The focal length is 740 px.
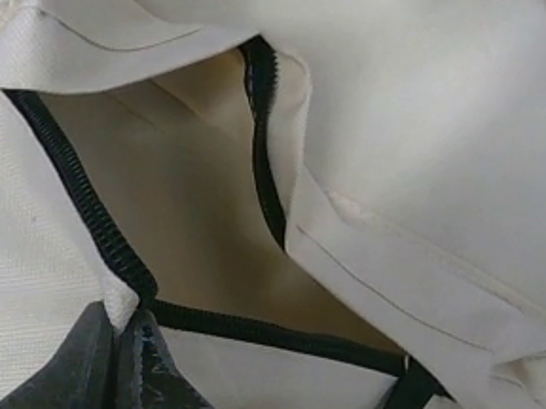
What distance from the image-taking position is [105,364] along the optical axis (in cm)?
10.6

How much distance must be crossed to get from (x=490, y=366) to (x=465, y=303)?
0.020 meters

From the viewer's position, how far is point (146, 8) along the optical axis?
21.0cm

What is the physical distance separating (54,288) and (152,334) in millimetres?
41

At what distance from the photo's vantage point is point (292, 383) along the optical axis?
0.610 ft

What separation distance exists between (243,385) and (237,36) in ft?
0.336

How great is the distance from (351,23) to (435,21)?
1.02 inches

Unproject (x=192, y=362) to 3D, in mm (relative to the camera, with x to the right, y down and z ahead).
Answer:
(-18, 35, 163)

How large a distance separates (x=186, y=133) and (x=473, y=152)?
0.091 metres

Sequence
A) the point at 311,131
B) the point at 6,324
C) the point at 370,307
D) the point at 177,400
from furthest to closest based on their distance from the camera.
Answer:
1. the point at 311,131
2. the point at 370,307
3. the point at 6,324
4. the point at 177,400

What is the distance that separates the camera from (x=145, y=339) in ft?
0.389

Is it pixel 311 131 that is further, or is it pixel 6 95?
pixel 311 131

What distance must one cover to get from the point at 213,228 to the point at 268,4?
0.241 ft

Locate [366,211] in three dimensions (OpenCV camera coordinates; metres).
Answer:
(0.029, 0.002, 0.245)

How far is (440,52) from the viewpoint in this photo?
24.7cm

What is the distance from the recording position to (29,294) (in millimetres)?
155

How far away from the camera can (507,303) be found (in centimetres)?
24.1

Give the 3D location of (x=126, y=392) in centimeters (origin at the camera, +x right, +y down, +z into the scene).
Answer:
(-1.9, 2.5, 9.6)

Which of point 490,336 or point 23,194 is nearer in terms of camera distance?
point 23,194

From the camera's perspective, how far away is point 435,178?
0.805 ft

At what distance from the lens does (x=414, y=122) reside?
0.810ft

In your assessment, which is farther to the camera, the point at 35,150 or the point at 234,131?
the point at 234,131

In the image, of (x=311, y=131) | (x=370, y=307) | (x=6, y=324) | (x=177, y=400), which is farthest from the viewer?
(x=311, y=131)
